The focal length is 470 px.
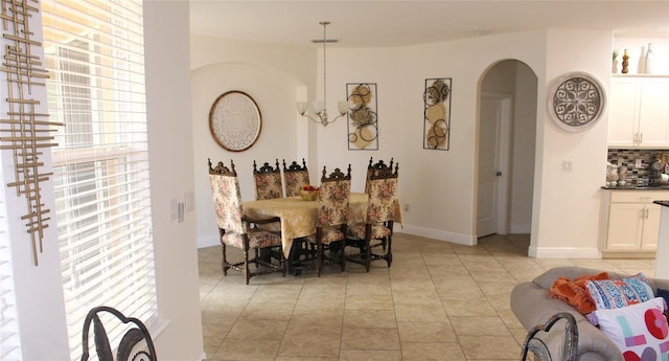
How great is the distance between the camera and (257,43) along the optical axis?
613 cm

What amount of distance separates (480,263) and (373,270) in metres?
1.29

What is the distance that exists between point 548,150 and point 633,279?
334 cm

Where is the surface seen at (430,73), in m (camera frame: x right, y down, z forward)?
(1.31, -1.46, 6.43)

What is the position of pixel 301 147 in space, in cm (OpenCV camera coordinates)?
(-48, -49, 683)

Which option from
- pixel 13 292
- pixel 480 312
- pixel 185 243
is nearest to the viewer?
pixel 13 292

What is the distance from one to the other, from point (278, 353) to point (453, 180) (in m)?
3.84

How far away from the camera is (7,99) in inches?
51.0

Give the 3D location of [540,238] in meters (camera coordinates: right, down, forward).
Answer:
(2.48, 0.69, 5.64)

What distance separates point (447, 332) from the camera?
3.66 meters

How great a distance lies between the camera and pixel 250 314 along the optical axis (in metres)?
4.02

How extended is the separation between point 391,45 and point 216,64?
2.38 meters

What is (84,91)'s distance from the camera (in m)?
1.80

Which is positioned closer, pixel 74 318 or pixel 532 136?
pixel 74 318

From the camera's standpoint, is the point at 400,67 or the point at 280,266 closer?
the point at 280,266

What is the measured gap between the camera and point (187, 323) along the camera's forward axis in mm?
2770

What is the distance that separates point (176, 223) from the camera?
2566mm

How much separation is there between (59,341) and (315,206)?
3.53 metres

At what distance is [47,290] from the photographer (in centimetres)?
144

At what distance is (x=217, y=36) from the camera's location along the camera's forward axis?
5715 millimetres

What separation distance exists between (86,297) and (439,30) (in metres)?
4.82

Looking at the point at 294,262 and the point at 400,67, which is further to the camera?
the point at 400,67

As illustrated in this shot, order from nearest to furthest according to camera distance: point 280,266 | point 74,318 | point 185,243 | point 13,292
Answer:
1. point 13,292
2. point 74,318
3. point 185,243
4. point 280,266
